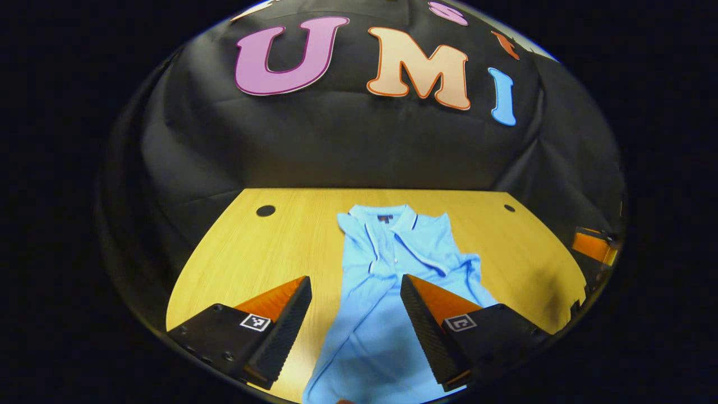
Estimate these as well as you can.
Operator: Please tell me the depth of the surface at (498, 177) as seen from the camera. Report lengths in centimetres.
Robot: About 58.0cm
Operator: whats closer to the camera the surface at (239, 214) or the surface at (422, 269)
Robot: The surface at (422, 269)
Operator: Please determine how far apart the surface at (239, 214) and the surface at (287, 175) are. Report lengths in centimetres.
Robot: About 19.7cm
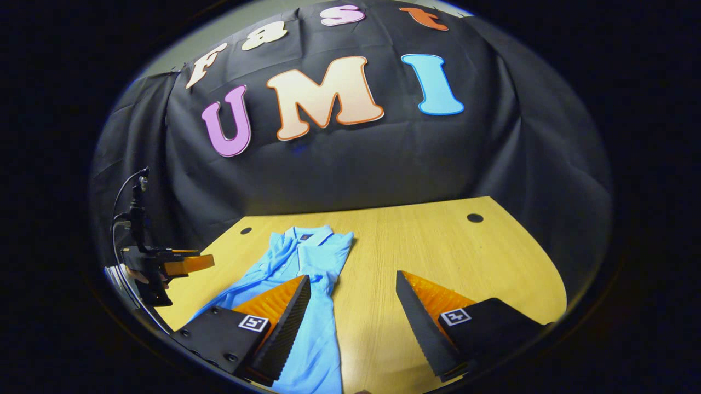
Operator: Please tell me the depth of the surface at (297, 320) as seen from the camera. Report lengths in centimetres.
Robot: About 9.0cm
Operator: whats closer to the camera the surface at (247, 230) or the surface at (350, 79)
Robot: The surface at (350, 79)
Operator: Please determine how far apart the surface at (297, 320) and the surface at (426, 200) are. Report lengths in centimetres.
Robot: About 60.3cm
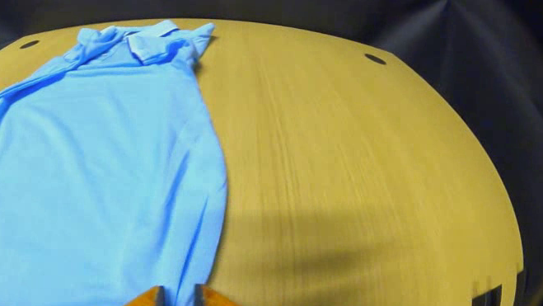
Operator: Please tell me the depth of the surface at (200, 50) as seen from the camera. Report lengths in centimetres.
Robot: About 38.3cm
Operator: whats closer to the camera the surface at (205, 241) or the surface at (36, 116)
Robot: The surface at (205, 241)
Operator: Please determine how far apart the surface at (200, 50) and the surface at (205, 241) are. Report lengths in centimetres.
Robot: About 34.7cm
